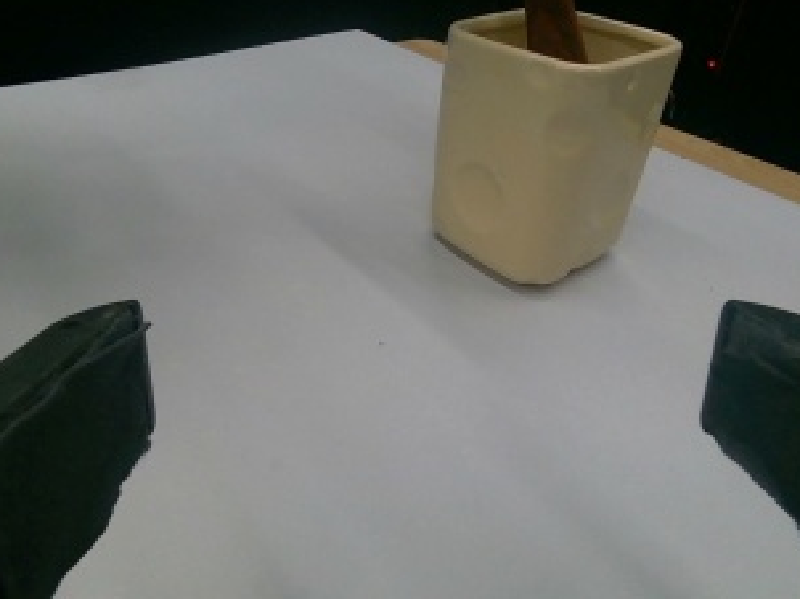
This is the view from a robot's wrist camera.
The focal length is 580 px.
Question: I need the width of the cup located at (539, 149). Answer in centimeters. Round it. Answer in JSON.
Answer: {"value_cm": 9}

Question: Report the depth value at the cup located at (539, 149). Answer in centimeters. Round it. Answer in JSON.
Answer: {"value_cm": 23}

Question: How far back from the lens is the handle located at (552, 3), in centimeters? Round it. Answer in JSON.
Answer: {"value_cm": 24}

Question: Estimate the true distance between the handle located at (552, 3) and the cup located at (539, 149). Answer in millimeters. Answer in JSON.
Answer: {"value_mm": 65}

